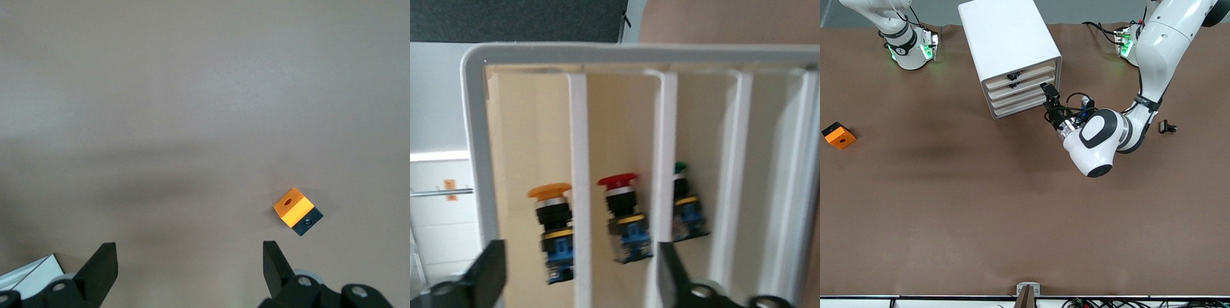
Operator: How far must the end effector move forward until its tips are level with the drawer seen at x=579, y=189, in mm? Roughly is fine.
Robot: 71 mm.
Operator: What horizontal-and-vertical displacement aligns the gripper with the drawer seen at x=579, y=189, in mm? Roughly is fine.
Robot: 5 mm left / 22 mm up.
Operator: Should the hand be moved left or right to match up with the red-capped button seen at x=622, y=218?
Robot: Right.
